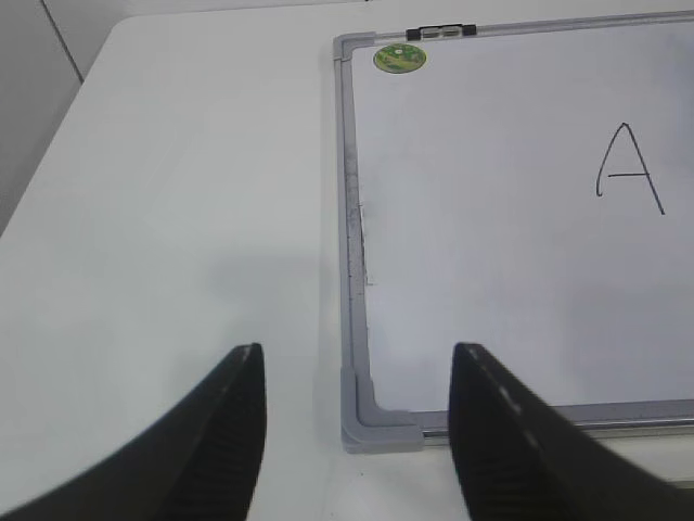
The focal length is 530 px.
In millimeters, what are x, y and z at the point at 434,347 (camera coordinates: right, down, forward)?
(57, 69, 349)

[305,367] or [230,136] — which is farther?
[230,136]

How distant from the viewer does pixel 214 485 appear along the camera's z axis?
0.272ft

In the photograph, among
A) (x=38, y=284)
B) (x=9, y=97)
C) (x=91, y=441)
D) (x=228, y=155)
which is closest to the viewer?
(x=91, y=441)

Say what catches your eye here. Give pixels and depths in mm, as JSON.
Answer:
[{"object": "white table", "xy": [185, 217], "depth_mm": 449}]

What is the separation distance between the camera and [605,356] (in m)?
0.337

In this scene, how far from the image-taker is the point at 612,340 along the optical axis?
34.5 cm

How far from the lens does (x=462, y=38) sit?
23.06 inches

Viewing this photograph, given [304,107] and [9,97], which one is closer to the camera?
[304,107]

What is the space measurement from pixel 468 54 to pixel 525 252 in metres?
0.267

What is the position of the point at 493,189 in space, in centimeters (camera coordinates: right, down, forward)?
(12.0, -4.4, 43.7)

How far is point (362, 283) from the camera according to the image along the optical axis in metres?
0.387

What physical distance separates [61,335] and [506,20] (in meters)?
0.551

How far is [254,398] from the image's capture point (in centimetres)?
10.8

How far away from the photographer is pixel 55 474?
0.318 meters

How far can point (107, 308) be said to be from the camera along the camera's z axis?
0.393 metres

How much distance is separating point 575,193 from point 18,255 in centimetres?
44.8
